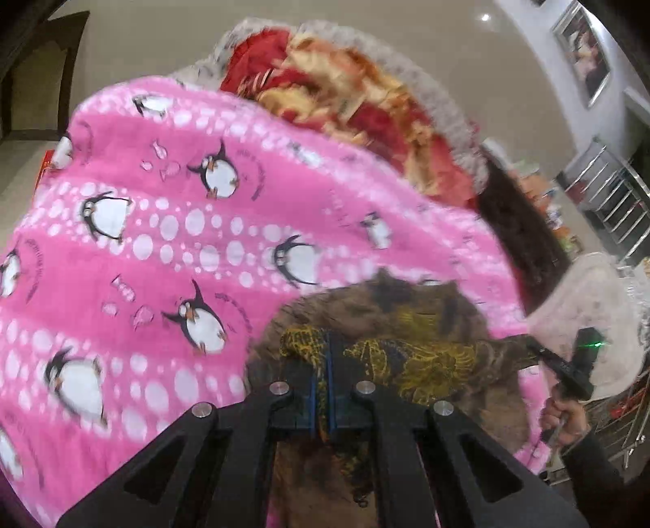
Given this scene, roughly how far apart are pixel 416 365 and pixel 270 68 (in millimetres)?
609

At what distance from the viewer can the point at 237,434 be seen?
57 millimetres

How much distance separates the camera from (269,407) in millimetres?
70

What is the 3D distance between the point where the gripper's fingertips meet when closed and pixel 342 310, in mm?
106

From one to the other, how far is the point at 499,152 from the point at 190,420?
1778 millimetres

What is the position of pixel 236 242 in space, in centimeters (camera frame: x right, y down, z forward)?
(-7.4, -2.6, 20.9)

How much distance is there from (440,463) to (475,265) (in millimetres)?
535

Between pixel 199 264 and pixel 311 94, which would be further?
pixel 311 94

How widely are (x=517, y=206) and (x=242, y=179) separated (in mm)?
1416

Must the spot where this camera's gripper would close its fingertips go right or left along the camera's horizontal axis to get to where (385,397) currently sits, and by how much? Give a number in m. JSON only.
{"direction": "right", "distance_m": 0.023}

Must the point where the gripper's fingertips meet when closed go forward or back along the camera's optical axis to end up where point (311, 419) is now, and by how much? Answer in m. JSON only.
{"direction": "back", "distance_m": 0.060}

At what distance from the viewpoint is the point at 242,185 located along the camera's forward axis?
0.21 m

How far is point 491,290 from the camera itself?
461mm

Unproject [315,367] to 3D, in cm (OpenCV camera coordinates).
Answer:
(-0.3, 4.0, 10.0)

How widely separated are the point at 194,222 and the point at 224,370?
0.12 m

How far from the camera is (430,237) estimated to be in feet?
1.17

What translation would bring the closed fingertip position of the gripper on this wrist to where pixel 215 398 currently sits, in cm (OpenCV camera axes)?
(-7.4, 5.4, 1.8)

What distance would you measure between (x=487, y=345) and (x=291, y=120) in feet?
1.25

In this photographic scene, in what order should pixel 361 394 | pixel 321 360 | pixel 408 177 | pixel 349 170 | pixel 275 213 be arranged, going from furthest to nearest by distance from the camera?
pixel 408 177, pixel 349 170, pixel 275 213, pixel 321 360, pixel 361 394

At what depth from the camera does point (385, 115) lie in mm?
633

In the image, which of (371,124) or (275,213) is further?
(371,124)

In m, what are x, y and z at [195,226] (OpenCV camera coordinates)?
(-0.107, -0.039, 0.191)

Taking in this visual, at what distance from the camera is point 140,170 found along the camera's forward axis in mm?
169

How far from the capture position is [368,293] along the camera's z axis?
262 mm

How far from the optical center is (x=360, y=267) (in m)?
0.27

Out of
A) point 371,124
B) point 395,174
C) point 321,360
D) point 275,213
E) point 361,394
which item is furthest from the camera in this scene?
point 371,124

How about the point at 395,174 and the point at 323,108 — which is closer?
the point at 323,108
